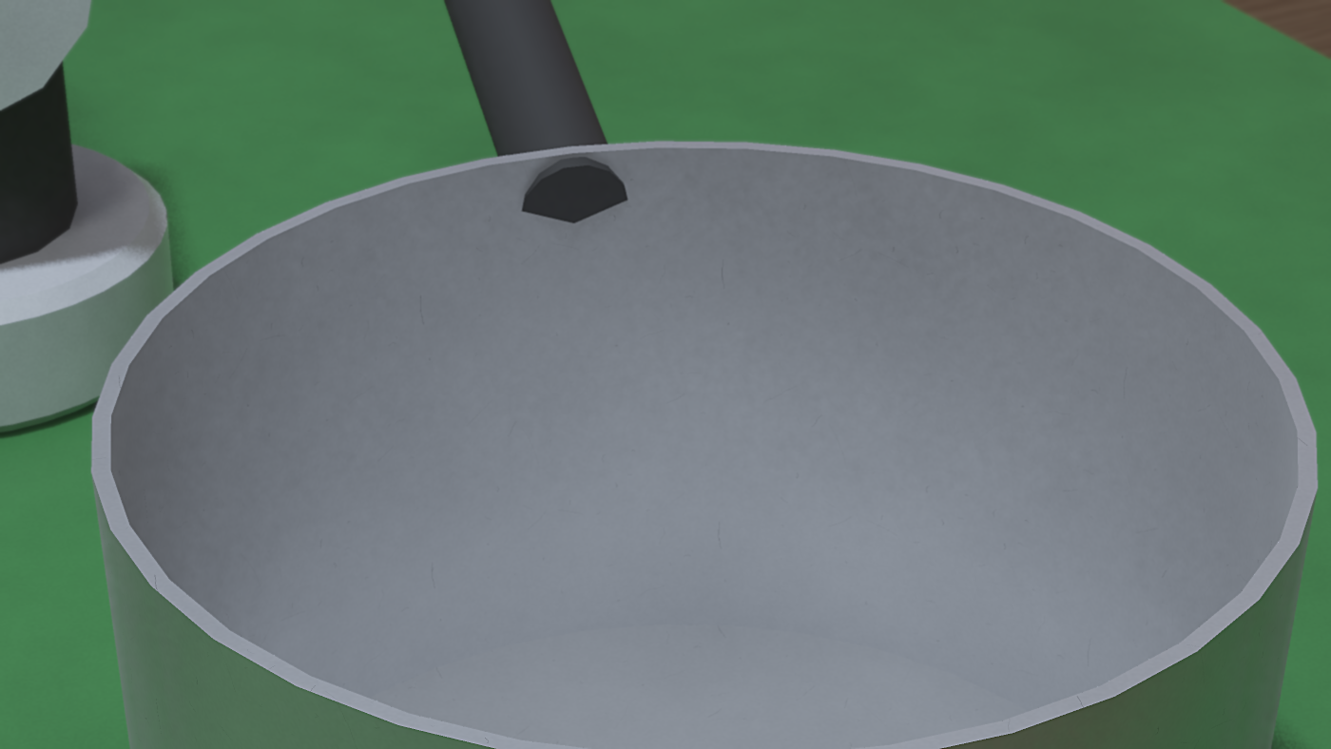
The spot at (893, 369) lies at roughly 56cm from the camera.
For the spot at (1037, 206) versus the spot at (1185, 257), the deeper object is the spot at (1185, 257).
The depth of the spot at (1186, 319) is 51cm.
In camera coordinates, the spot at (270, 355) has a depth of 52cm.
The distance from the camera to the spot at (494, 341) is 56cm.
Along the camera's viewing axis, the spot at (733, 299) is 57cm out.
